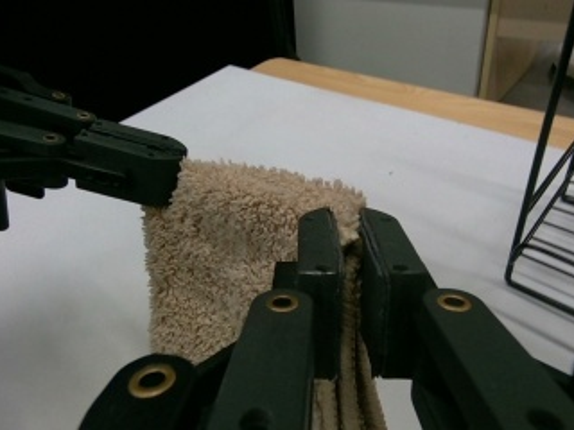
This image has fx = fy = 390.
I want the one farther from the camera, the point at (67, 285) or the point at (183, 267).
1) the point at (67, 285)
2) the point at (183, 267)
1
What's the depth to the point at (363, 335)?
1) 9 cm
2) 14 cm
1
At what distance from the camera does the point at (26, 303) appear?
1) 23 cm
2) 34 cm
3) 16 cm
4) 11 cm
2
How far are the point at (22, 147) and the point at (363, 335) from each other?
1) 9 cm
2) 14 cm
2
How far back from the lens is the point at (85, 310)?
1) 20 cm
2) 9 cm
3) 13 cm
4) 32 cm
4
